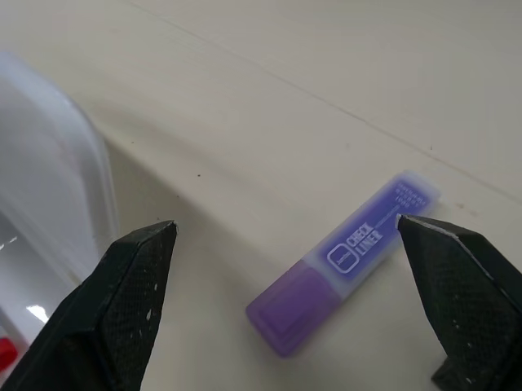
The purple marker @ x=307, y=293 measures 1.0 inches across.
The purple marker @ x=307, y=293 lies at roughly 5.7 inches from the camera.
